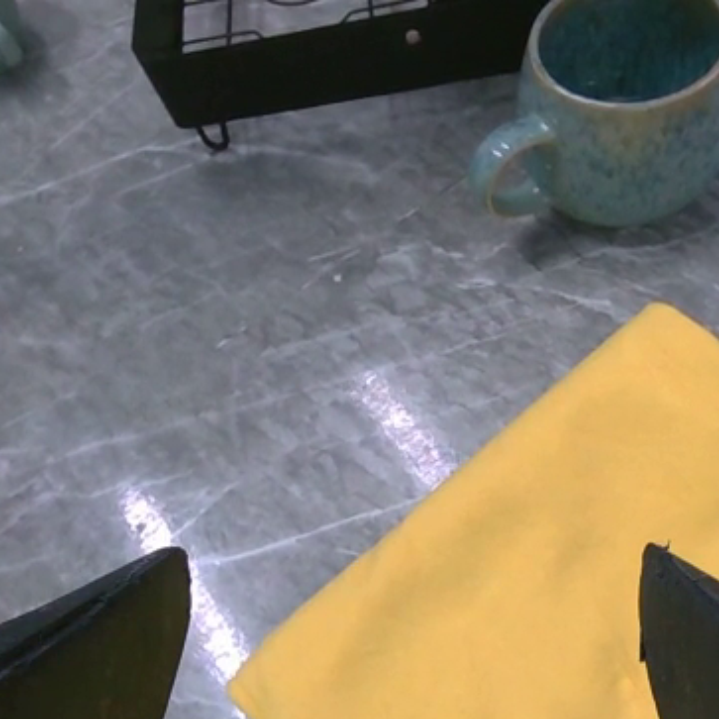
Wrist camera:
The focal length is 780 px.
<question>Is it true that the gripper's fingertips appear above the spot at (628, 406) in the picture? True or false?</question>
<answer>false</answer>
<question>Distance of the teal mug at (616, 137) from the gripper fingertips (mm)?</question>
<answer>around 268 millimetres</answer>
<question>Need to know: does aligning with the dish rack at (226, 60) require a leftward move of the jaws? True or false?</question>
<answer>true</answer>
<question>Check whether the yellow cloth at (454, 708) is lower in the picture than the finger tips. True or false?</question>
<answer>true</answer>
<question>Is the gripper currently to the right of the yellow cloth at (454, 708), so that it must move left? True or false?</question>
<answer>false</answer>
